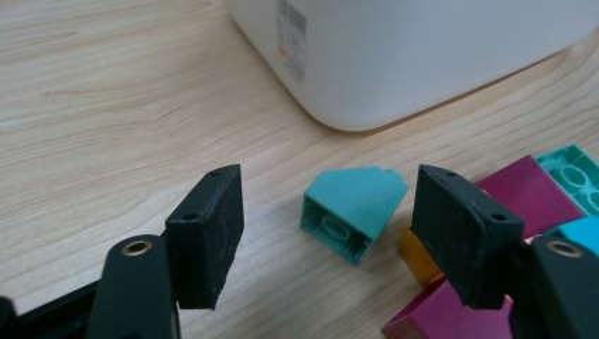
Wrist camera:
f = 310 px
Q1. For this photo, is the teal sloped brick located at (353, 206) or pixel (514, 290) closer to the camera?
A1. pixel (514, 290)

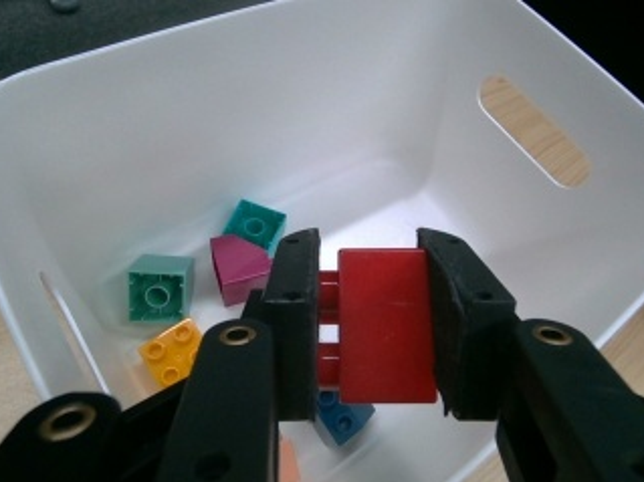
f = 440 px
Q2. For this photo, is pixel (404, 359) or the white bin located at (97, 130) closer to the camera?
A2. pixel (404, 359)

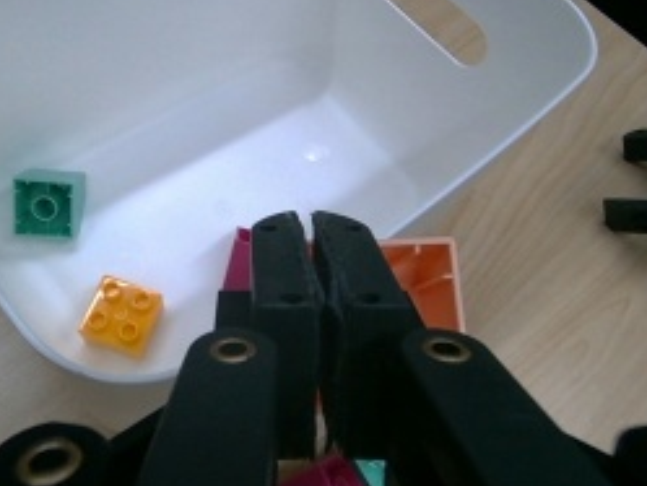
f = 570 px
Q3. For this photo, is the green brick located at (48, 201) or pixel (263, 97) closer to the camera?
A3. green brick located at (48, 201)

